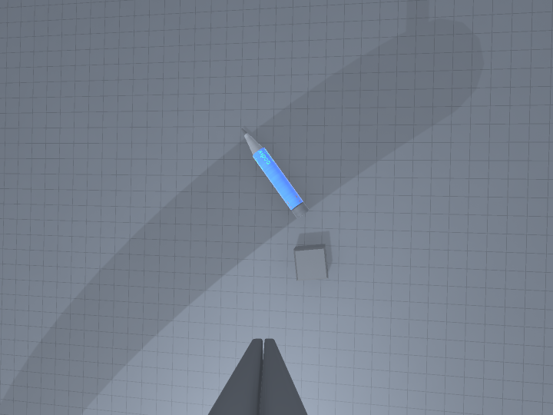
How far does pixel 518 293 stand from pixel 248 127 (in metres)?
0.294

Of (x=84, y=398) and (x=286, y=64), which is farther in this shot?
(x=84, y=398)

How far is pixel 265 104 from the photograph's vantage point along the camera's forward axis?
0.351 metres

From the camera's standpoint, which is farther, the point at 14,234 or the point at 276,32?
the point at 14,234

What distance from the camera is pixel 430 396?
0.330 meters

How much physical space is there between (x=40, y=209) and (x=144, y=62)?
0.194m

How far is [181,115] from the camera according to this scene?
1.191ft

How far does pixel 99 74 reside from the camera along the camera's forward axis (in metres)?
0.375

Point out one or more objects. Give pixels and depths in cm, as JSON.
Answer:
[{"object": "cube", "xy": [310, 262], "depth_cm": 31.7}, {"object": "marker", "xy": [276, 177], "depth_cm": 33.5}]

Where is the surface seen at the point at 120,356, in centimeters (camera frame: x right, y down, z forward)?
(-16.3, 15.6, 37.2)

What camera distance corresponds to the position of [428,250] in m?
0.330

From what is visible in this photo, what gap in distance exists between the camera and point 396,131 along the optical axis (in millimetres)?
334

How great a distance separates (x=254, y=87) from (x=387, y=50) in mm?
131

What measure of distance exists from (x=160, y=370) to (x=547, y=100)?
0.450m

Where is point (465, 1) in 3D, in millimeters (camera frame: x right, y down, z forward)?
(173, -189, 326)

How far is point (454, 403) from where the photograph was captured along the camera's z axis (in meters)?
0.327

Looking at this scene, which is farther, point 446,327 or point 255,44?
point 255,44

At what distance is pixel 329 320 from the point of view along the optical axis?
0.343m
